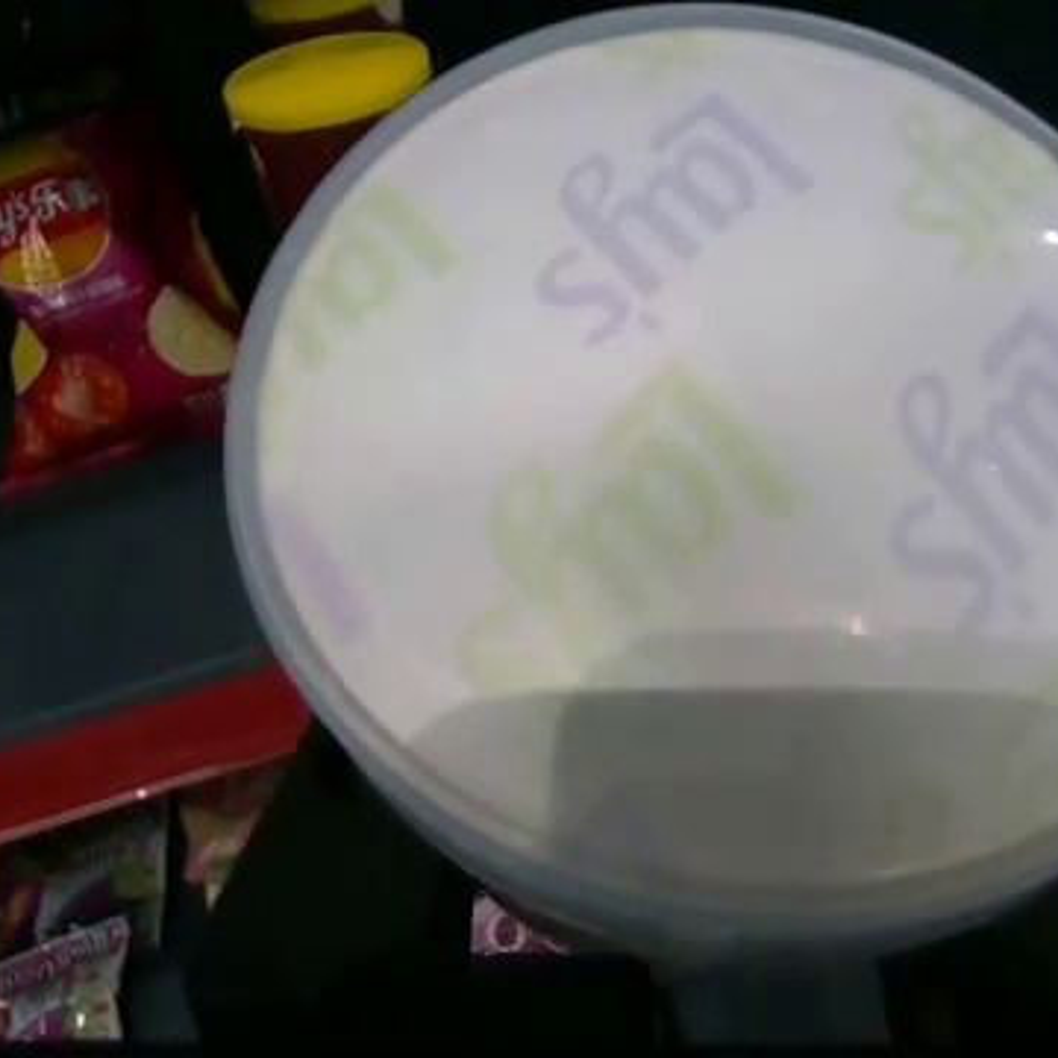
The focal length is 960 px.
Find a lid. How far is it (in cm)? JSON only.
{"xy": [321, 83], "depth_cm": 31.2}
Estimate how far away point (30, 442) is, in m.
0.51
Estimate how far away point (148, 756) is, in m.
0.40
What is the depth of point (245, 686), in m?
0.40
